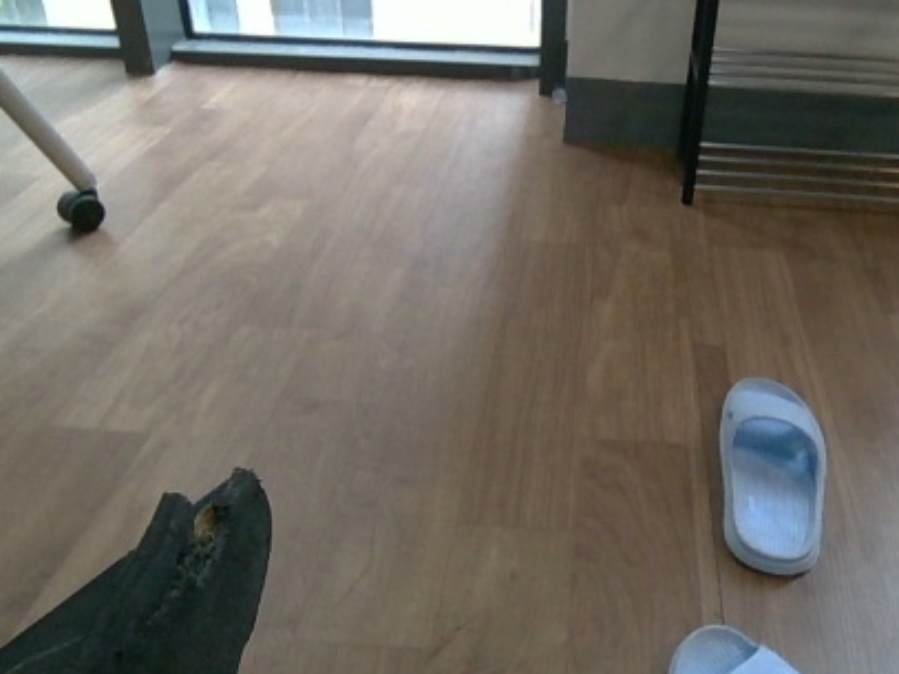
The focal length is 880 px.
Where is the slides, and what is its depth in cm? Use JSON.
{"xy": [774, 474], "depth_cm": 81.1}
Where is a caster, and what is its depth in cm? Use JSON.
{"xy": [80, 208], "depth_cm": 122.9}
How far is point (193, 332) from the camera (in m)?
1.035
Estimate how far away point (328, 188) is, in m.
1.380
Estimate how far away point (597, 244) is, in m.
1.225
